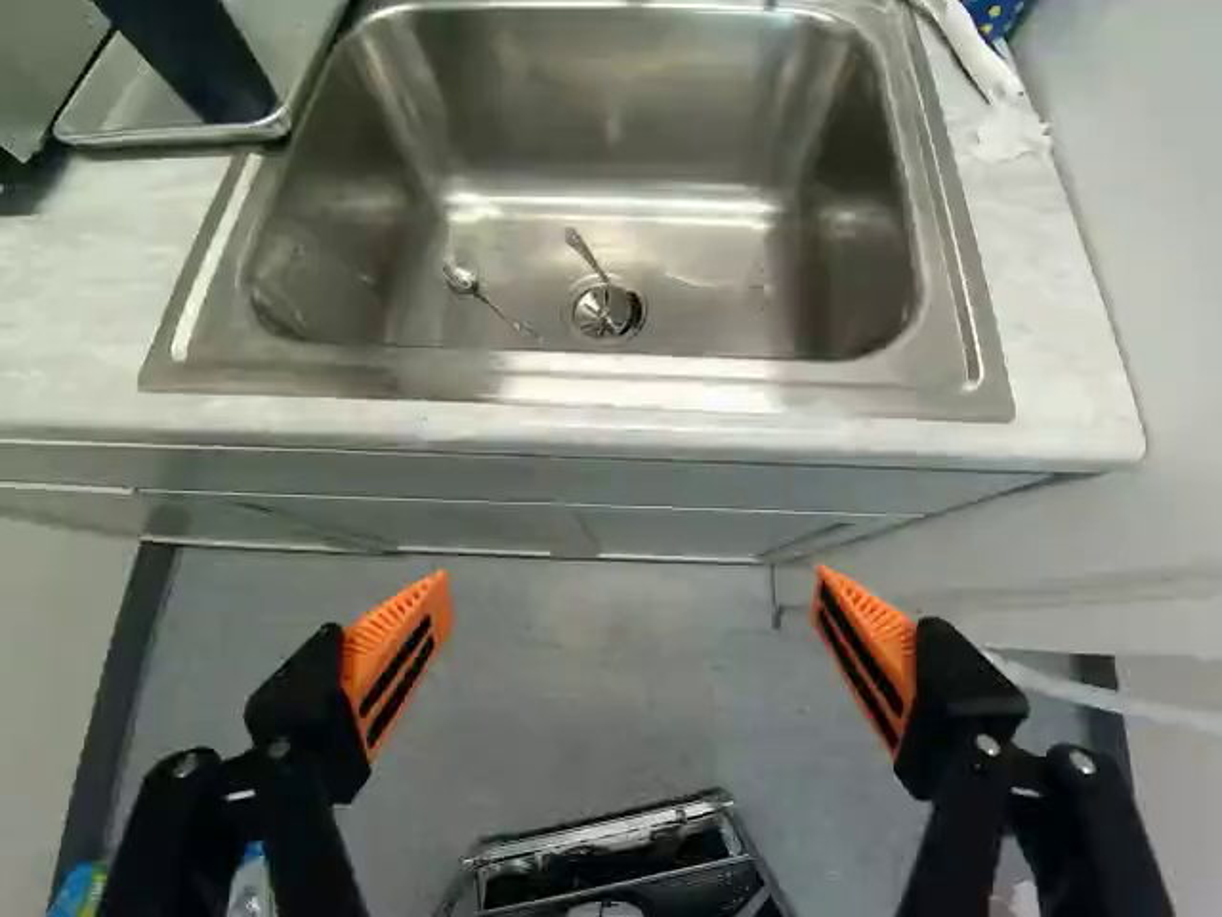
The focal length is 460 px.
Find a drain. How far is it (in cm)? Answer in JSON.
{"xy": [608, 314], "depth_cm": 58.5}
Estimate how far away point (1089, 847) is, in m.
0.082
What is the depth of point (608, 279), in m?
0.596
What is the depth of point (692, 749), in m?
1.022
